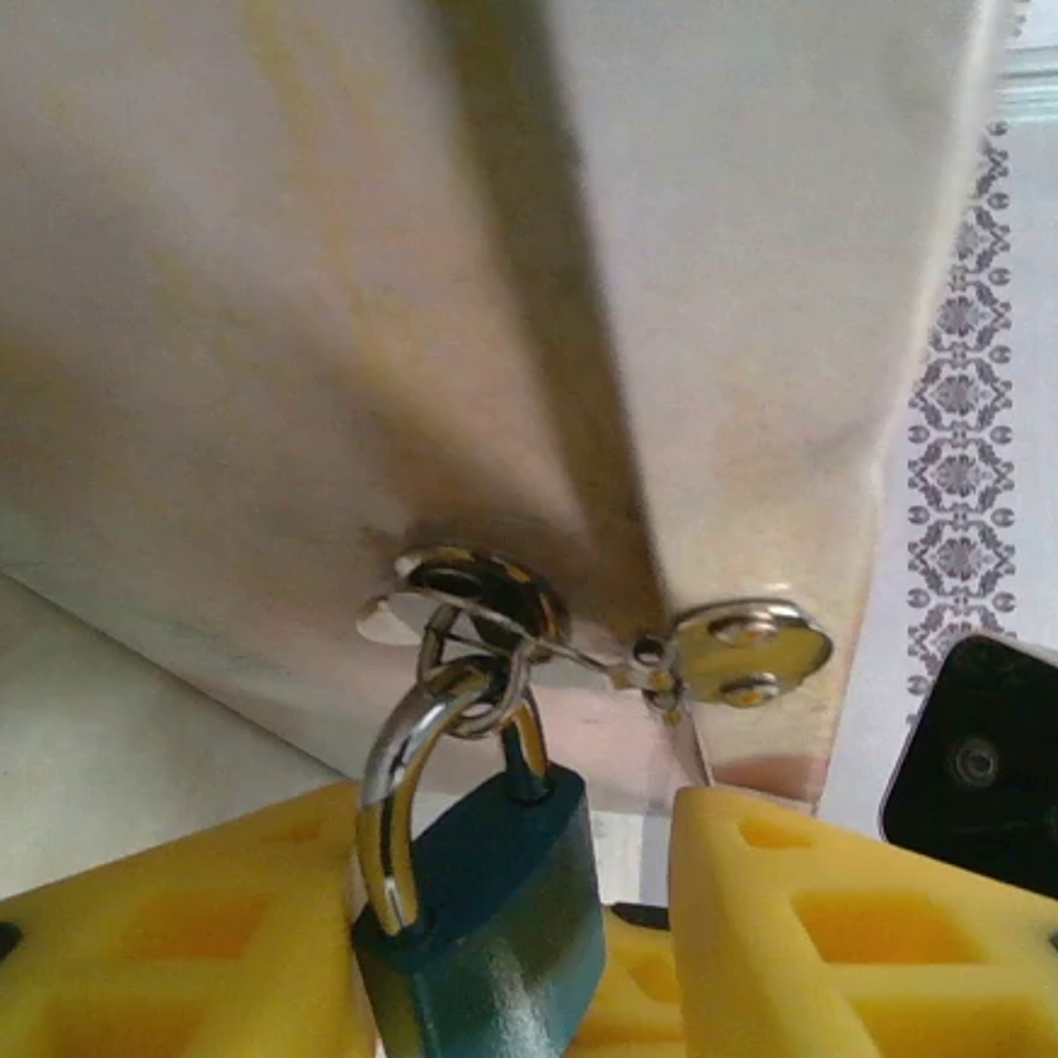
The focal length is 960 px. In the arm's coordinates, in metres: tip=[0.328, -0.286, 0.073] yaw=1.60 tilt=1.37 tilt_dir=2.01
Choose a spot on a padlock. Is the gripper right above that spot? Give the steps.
Padlock: pixel (478, 935)
Where the gripper would land: (37, 781)
Gap right in the image: about -0.020 m, ignoring height (the point only appears right of the landing spot because of the viewpoint)
Gap up in the image: about 0.001 m
Image right, in the arm's axes = (cos(yaw), sin(yaw)) = (cos(1.60), sin(1.60)) = (-0.029, 1.000)
Image up, in the arm's axes = (-sin(yaw), cos(yaw)) = (-1.000, -0.029)
Move = gap right * image right + gap up * image up = -0.020 * (-0.029, 1.000) + 0.001 * (-1.000, -0.029) = (0.000, -0.020) m
New position = tip + move = (0.328, -0.286) + (0.000, -0.020) = (0.328, -0.306) m
Distance to move = sqrt(0.000^2 + (-0.020)^2) = 0.02000 m
Lined up (within 0.02 m)? 0.02000 >= 0.02, so no
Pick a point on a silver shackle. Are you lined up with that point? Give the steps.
Silver shackle: pixel (439, 696)
Where the gripper would land: (37, 781)
Gap right in the image: about -0.018 m, ignoring height (the point only appears right of the landing spot because of the viewpoint)
Gap up in the image: about 0.019 m
Image right, in the arm's axes = (cos(yaw), sin(yaw)) = (cos(1.60), sin(1.60)) = (-0.029, 1.000)
Image up, in the arm's axes = (-sin(yaw), cos(yaw)) = (-1.000, -0.029)
Move = gap right * image right + gap up * image up = -0.018 * (-0.029, 1.000) + 0.019 * (-1.000, -0.029) = (-0.018, -0.019) m
New position = tip + move = (0.328, -0.286) + (-0.018, -0.019) = (0.310, -0.305) m
Distance to move = sqrt((-0.018)^2 + (-0.019)^2) = 0.026 m
Lined up (within 0.02 m)? 0.026 >= 0.02, so no
